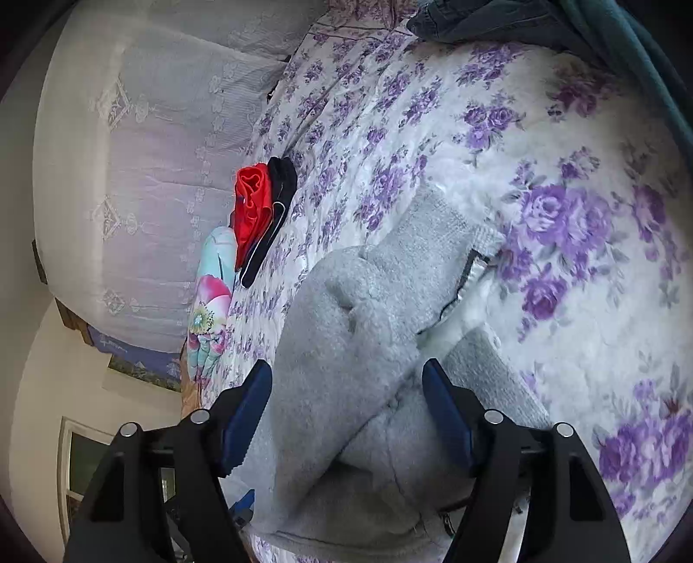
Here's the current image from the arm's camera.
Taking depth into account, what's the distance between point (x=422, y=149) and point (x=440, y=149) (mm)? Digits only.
22
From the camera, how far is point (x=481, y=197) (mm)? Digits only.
122
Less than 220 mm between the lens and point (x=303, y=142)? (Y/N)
N
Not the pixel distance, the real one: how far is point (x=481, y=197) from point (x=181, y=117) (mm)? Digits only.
803
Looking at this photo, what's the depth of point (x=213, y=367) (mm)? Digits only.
776
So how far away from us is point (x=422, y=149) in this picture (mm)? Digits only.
177
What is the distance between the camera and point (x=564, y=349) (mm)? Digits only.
70
